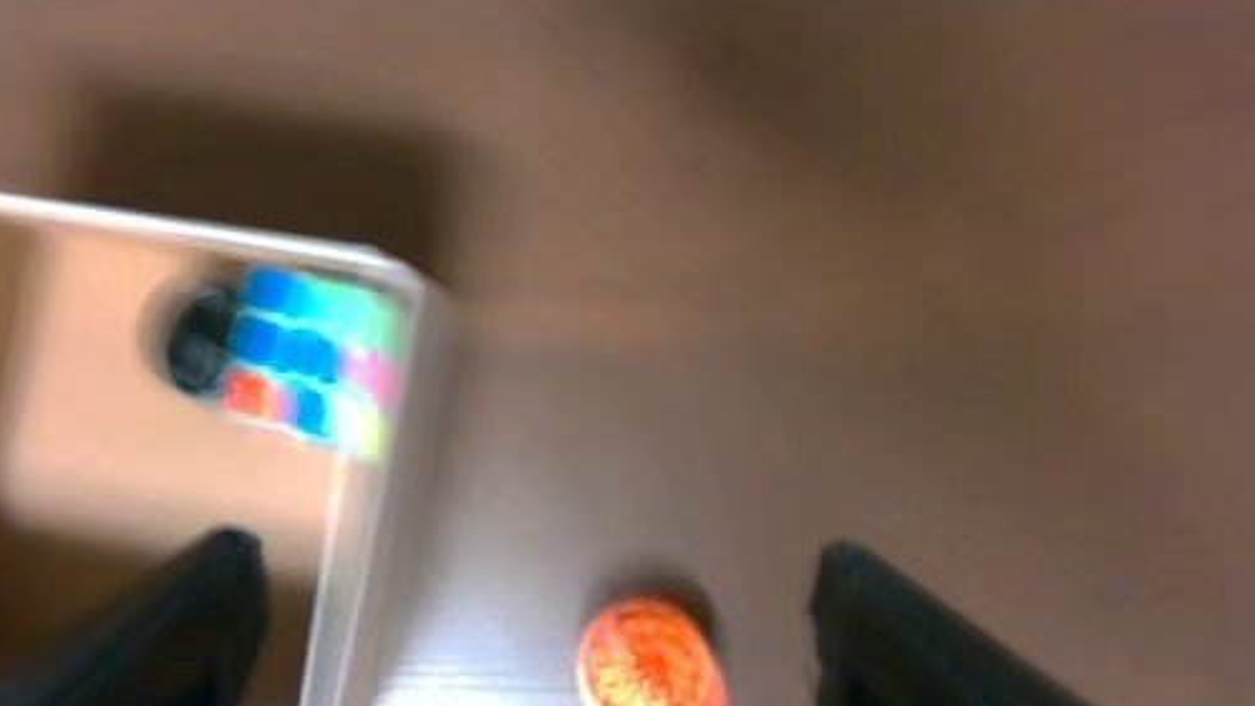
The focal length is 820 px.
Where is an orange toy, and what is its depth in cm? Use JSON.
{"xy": [648, 666], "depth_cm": 31.8}
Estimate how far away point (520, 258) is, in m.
0.353
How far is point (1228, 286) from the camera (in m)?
0.337
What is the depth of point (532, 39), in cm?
36.3
